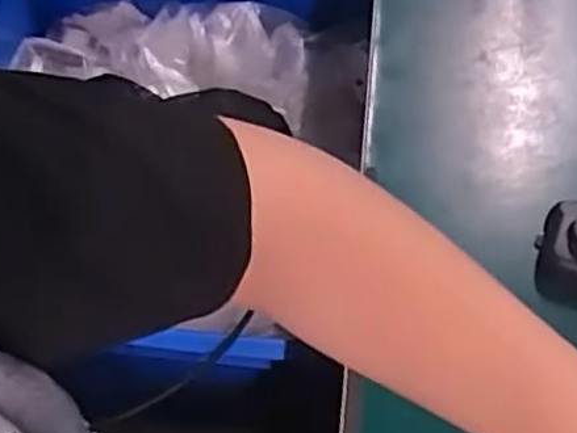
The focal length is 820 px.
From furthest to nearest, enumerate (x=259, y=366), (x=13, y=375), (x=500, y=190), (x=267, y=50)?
(x=267, y=50) > (x=259, y=366) > (x=500, y=190) > (x=13, y=375)

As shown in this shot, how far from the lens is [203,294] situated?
12.95 inches

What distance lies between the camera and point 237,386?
623 mm

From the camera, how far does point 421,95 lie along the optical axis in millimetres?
529

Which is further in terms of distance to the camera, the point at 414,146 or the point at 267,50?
the point at 267,50

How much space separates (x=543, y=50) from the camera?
21.29 inches

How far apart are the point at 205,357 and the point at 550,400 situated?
336mm

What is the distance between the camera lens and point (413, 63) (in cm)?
54.0

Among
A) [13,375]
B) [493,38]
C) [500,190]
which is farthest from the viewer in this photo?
[493,38]

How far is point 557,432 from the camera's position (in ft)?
1.037

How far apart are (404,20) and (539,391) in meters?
0.317

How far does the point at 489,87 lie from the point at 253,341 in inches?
9.89

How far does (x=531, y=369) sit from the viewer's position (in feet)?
1.070

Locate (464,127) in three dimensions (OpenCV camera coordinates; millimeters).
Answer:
(112, -56, 516)

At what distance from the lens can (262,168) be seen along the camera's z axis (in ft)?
1.091

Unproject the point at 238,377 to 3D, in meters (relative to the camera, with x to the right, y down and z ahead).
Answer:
(-0.038, 0.124, 0.624)

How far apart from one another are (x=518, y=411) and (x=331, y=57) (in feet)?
1.712

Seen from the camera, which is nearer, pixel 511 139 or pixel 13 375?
pixel 13 375

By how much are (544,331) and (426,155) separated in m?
0.202

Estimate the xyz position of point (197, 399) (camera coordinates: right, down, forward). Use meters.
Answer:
(-0.070, 0.142, 0.627)

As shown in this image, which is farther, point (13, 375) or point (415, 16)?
point (415, 16)

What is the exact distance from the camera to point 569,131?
0.513 metres

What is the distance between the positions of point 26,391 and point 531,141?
342mm
